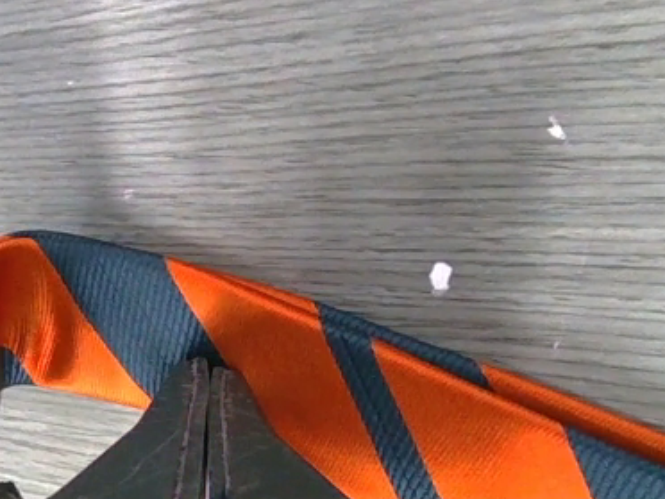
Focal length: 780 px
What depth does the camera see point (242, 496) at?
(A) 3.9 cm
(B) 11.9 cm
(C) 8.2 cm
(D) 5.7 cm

C

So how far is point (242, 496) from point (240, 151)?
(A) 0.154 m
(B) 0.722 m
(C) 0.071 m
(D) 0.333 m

C

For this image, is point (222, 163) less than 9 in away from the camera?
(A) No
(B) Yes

B

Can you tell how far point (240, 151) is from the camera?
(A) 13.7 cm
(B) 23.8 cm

A

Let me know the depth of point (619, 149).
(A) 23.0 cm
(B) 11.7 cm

B

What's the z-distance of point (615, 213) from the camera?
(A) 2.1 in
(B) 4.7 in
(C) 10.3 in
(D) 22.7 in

B

